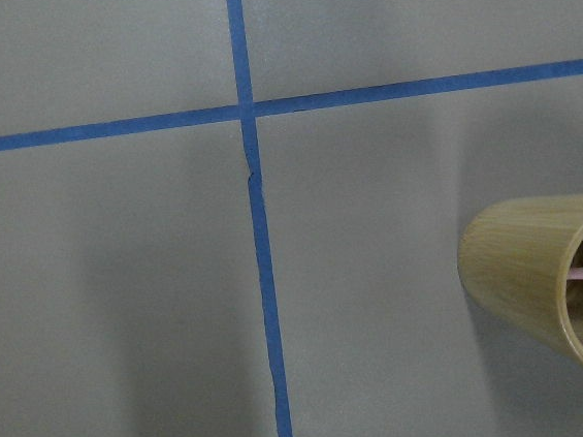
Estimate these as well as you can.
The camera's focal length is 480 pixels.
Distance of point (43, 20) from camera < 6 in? no
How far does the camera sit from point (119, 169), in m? 0.328
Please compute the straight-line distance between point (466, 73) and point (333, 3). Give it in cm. 10.0
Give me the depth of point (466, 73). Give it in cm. 31.6
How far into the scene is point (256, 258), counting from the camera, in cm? 32.7
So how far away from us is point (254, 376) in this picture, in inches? 13.0
